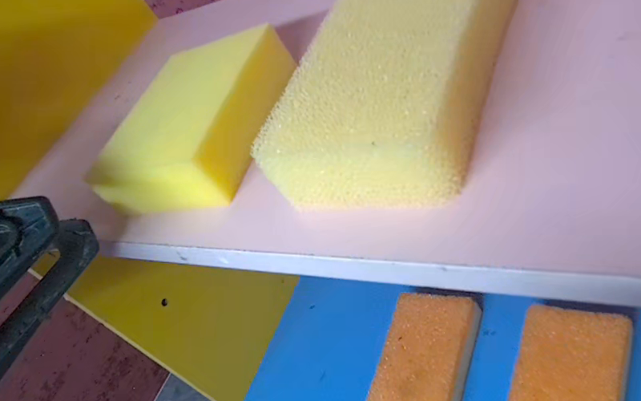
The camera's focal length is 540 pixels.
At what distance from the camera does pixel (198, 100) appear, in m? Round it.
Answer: 0.24m
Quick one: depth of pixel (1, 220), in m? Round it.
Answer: 0.20m
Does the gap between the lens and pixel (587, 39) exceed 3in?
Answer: yes
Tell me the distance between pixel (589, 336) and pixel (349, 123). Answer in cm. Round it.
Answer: 28cm
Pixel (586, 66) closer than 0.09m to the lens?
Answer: no
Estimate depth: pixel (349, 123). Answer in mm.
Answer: 171mm
